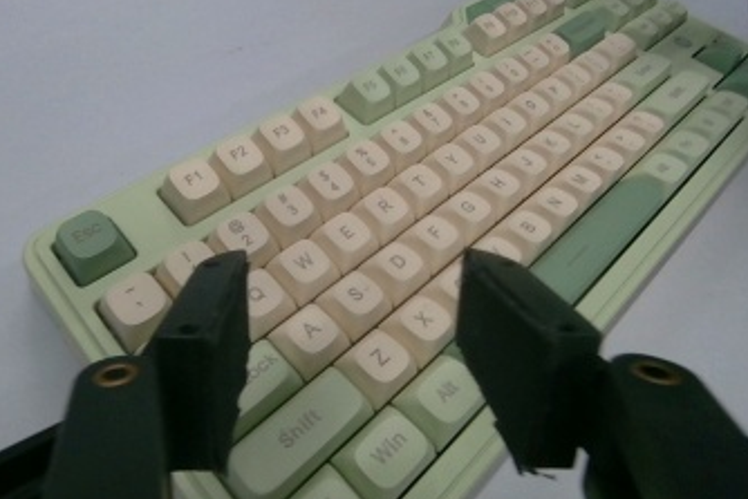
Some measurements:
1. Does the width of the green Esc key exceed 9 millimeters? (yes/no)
Yes.
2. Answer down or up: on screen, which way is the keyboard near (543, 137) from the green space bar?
up
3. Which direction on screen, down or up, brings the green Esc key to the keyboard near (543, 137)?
up
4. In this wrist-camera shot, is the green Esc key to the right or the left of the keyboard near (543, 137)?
left
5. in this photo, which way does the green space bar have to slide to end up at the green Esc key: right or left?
left
